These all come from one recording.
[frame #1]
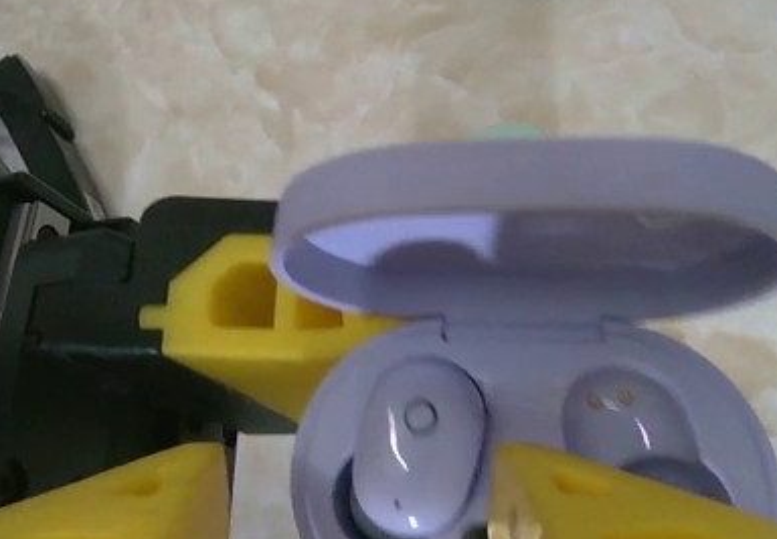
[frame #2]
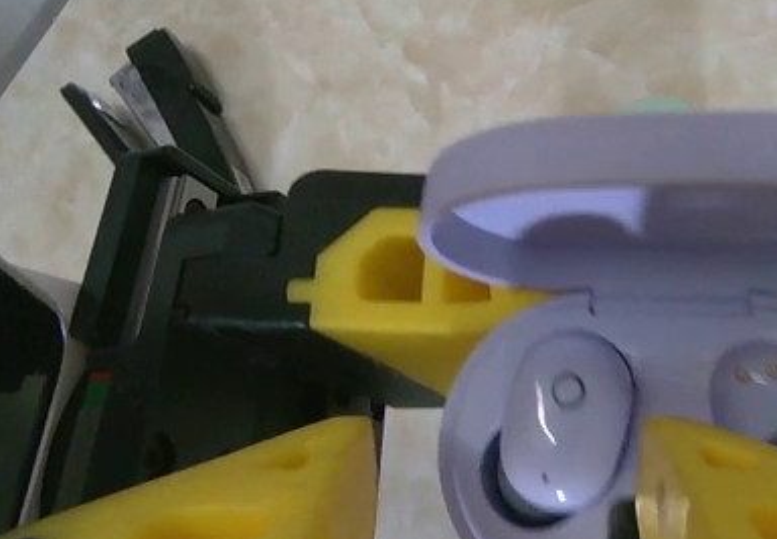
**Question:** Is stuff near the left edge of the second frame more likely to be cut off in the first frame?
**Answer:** Yes.

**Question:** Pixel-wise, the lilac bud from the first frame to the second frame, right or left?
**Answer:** Right.

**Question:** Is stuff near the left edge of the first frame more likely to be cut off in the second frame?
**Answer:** No.

